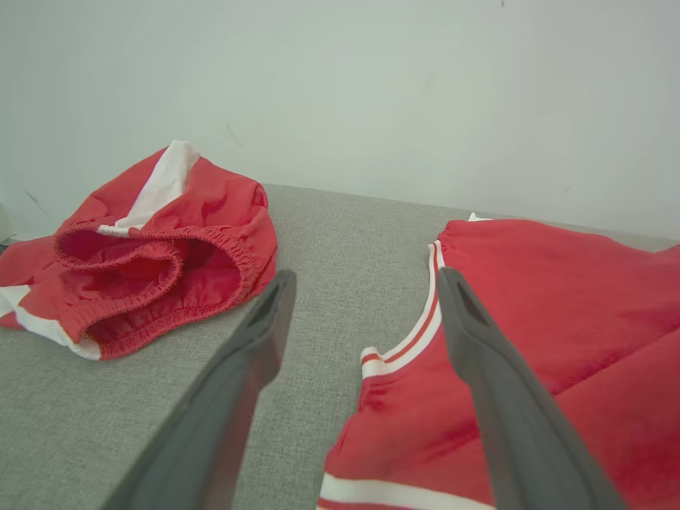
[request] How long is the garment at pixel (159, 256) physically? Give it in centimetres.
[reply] That's around 20.7 cm.
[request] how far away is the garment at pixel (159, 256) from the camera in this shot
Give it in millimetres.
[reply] Its depth is about 224 mm.
